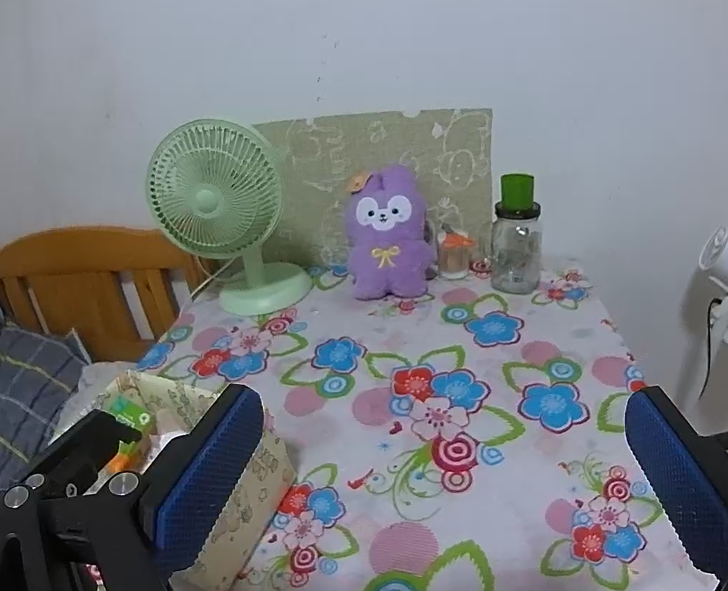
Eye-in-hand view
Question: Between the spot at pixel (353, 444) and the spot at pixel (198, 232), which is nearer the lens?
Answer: spot at pixel (353, 444)

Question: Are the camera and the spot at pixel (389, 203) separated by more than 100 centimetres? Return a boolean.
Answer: False

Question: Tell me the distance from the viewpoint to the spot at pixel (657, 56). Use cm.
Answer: 57.6

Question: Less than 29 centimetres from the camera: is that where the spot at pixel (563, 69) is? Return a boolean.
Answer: False

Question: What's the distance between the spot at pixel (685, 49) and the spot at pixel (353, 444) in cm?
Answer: 85.4

